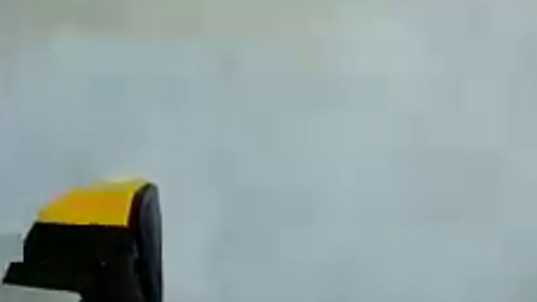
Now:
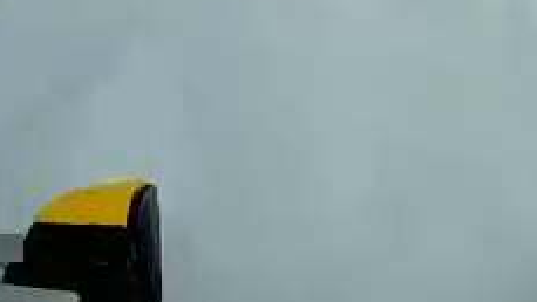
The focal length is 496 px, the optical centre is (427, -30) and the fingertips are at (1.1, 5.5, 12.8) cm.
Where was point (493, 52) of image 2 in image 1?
[515, 81]
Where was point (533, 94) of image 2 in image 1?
out of view
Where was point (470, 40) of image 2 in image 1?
[492, 72]
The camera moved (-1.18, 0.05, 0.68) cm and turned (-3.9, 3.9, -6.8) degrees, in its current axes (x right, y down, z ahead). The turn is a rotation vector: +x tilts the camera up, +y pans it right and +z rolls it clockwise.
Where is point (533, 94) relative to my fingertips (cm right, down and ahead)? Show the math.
Match in image 1: out of view, so can't triangulate
Depth by eye ≈ 18.9 cm
Right of the camera ≈ 4.2 cm
Down from the camera ≈ 4.9 cm
Offset = (right, down, depth) − fingertips = (4.2, 4.9, 18.9) − (1.1, 5.5, 12.8) = (3.1, -0.6, 6.1) cm
Between the fingers? no
